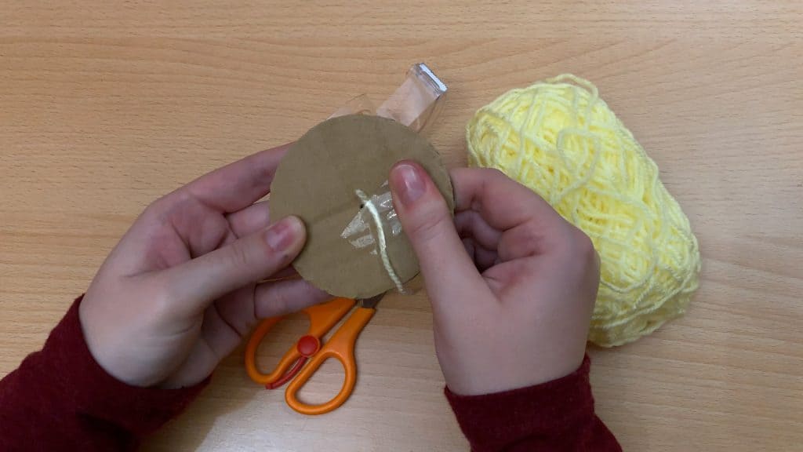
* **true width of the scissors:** 6 centimetres
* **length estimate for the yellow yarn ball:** 15 centimetres
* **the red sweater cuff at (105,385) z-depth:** 42 centimetres
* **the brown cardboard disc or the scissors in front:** the brown cardboard disc
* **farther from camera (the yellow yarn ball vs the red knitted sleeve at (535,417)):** the yellow yarn ball
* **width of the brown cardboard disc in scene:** 9 centimetres
